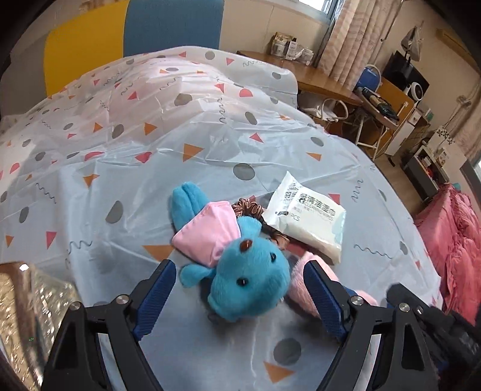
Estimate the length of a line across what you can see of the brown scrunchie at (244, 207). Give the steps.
True size ~ 7.6 cm
Edges: (236, 202), (289, 241)
Size in the image = sqrt((289 - 236)**2 + (241 - 202)**2) = 66 px
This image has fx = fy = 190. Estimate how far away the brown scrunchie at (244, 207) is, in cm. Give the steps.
Depth = focal length * true size / size in the image = 190 * 7.6 / 66 = 21.9 cm
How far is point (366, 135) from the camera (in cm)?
137.3
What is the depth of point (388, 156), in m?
1.556
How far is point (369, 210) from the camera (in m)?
0.273
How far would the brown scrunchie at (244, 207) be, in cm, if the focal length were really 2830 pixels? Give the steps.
Depth = focal length * true size / size in the image = 2830 * 7.6 / 66 = 325.9 cm
